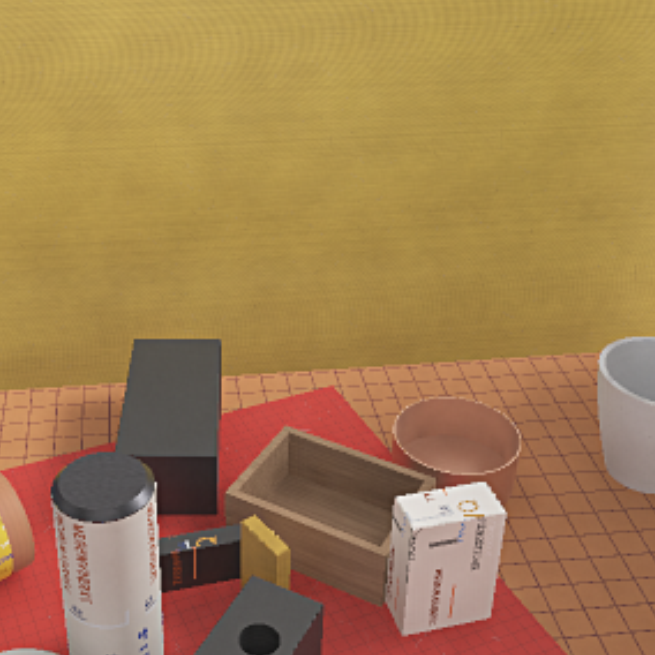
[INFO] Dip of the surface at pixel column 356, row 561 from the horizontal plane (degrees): 90 degrees
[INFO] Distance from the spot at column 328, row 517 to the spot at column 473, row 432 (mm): 138 mm
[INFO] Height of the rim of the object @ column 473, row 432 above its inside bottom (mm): 33 mm
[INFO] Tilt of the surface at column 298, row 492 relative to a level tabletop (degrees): 1 degree
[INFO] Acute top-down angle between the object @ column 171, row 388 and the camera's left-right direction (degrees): 86 degrees
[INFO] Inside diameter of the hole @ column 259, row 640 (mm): 22 mm
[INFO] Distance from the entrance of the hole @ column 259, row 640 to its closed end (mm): 17 mm
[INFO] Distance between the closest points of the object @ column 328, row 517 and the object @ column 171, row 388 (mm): 17 mm
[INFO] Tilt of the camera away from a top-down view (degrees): 58 degrees
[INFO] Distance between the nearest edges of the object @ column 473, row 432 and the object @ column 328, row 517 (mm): 11 mm
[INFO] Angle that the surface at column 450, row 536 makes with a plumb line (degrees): 0 degrees
